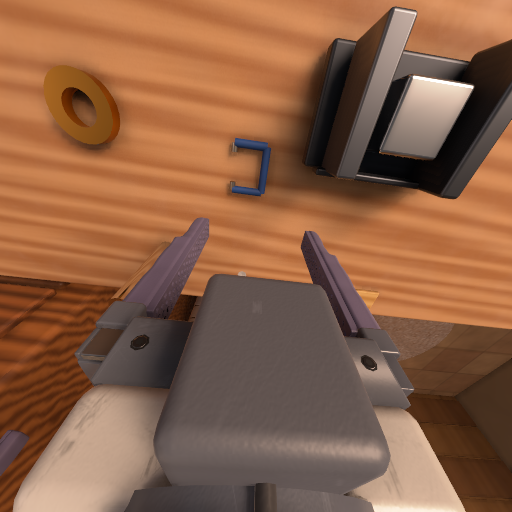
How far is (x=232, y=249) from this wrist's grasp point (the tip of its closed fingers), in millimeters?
163

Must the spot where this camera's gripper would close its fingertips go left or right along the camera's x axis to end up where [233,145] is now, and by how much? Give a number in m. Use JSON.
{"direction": "left", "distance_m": 0.028}

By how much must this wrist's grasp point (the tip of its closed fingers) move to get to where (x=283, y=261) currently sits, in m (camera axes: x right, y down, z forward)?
(0.047, 0.029, 0.168)

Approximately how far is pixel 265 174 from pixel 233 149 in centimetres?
4.9

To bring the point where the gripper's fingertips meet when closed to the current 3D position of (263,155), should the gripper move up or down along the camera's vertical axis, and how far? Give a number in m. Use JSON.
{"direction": "up", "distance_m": 0.106}

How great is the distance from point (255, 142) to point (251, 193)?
0.199 feet

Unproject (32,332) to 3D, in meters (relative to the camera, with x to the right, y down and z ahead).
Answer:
(-0.403, 0.138, 0.348)

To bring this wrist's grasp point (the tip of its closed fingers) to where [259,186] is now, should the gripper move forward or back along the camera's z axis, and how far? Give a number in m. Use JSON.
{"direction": "forward", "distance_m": 0.094}

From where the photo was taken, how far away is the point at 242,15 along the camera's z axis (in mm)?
185

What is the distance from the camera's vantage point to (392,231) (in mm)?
301

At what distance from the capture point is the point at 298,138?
0.238 meters

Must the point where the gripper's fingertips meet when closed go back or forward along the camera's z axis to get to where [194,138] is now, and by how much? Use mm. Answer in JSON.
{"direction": "forward", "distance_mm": 73}

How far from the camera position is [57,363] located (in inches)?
14.52

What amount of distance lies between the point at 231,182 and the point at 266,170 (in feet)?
0.160

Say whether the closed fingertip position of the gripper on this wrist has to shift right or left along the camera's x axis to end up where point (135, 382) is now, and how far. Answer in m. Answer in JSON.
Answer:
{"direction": "left", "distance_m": 0.029}

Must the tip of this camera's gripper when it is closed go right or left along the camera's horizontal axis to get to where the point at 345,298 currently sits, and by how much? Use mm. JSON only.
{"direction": "right", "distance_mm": 44}

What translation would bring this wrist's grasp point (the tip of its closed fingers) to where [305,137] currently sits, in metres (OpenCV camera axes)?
(0.060, -0.126, 0.070)

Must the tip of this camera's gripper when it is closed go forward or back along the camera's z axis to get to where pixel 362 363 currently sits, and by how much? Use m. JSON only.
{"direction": "back", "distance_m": 0.110}

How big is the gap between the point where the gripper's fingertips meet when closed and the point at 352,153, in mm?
114

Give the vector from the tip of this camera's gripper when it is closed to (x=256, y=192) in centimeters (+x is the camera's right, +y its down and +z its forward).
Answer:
(0.0, -6.7, 9.7)
